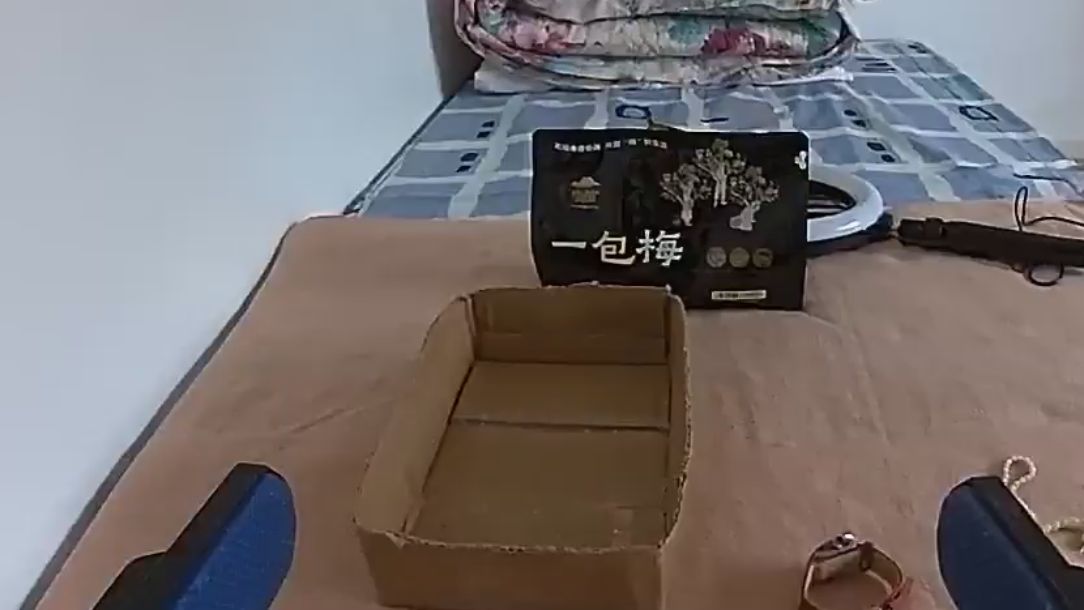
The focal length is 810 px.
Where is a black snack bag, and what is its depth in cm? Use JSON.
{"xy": [703, 220], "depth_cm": 67.7}
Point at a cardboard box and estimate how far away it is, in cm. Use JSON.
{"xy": [521, 485], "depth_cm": 49.5}
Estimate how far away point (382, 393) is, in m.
0.593
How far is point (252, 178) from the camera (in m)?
0.757
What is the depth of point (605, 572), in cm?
37.0
